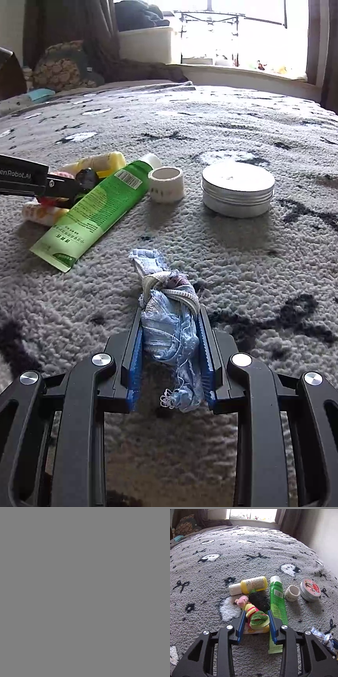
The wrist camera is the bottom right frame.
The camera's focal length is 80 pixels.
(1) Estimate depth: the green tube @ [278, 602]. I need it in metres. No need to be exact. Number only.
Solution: 0.15
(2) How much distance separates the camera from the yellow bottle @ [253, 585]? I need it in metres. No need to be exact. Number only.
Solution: 0.16
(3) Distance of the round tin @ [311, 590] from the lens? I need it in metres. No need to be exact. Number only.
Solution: 0.17
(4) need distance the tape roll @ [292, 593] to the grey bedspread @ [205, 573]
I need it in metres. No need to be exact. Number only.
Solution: 0.24
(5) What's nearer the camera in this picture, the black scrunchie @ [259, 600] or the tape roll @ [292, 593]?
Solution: black scrunchie
